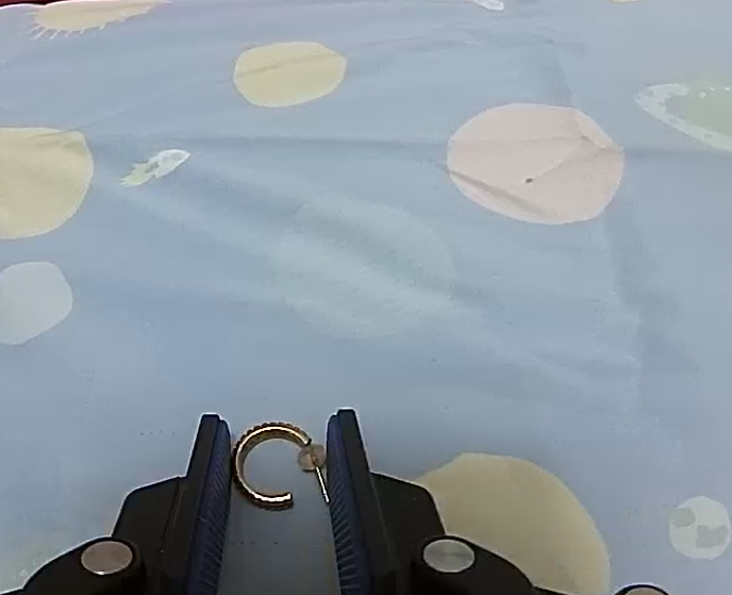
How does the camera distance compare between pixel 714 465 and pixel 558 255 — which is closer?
pixel 714 465

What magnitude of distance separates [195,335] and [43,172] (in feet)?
0.261

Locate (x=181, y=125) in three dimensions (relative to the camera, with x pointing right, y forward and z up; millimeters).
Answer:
(-54, 182, 51)

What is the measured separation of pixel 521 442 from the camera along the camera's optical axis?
0.128 metres

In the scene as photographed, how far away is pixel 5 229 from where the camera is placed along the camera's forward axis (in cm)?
16.5

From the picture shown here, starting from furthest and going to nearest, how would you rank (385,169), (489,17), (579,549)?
1. (489,17)
2. (385,169)
3. (579,549)

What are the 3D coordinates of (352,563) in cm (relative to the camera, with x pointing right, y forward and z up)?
(-0.1, 8.6, -3.7)

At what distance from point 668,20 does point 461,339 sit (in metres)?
0.153

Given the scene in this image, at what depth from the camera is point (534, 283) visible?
14.8cm

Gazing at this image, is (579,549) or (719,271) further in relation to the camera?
(719,271)

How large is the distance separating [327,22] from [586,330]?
13.4 centimetres

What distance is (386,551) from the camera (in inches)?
3.20

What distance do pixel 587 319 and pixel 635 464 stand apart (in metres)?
0.035

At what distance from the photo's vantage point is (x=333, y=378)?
0.451 feet

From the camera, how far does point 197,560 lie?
8.1 centimetres

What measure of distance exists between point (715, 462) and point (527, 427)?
1.71 inches

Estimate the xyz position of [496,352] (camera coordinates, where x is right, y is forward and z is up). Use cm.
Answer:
(2.8, 13.9, -1.2)

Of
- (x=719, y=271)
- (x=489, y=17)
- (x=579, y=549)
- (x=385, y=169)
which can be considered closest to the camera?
(x=579, y=549)

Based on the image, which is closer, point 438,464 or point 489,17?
point 438,464

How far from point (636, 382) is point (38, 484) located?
131 mm

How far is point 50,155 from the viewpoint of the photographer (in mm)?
179

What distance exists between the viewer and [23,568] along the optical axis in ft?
0.376

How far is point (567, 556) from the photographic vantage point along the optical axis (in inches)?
4.52
